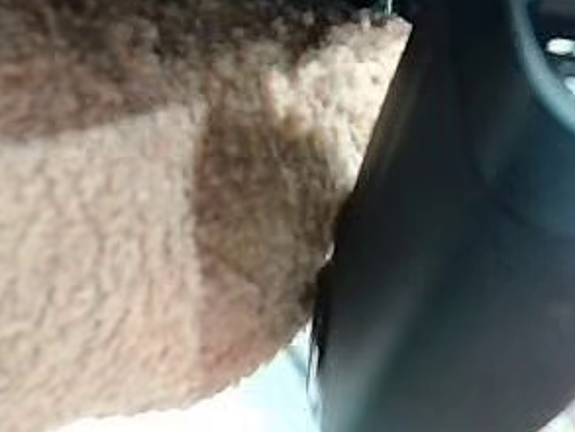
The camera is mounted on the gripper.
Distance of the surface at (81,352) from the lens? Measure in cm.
7.7 cm
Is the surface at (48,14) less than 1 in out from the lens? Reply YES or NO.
NO
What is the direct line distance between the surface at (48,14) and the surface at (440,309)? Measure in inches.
2.3 in
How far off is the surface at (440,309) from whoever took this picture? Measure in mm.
70 mm
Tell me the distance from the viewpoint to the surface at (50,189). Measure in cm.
7.2 cm
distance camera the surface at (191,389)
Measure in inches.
3.4 in
